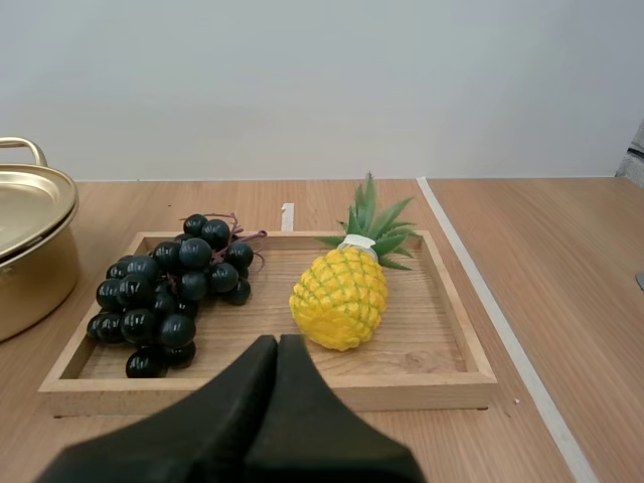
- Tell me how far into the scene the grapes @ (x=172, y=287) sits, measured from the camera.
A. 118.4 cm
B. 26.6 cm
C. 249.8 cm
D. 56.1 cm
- B
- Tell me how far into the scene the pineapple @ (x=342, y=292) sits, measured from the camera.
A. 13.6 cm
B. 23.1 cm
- B
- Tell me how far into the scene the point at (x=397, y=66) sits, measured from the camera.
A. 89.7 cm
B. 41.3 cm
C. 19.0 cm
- B
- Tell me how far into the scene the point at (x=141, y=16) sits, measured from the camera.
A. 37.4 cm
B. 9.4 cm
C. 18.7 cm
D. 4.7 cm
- A
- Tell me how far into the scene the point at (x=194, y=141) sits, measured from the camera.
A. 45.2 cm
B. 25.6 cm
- A
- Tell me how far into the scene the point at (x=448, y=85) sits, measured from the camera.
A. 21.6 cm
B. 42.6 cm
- B
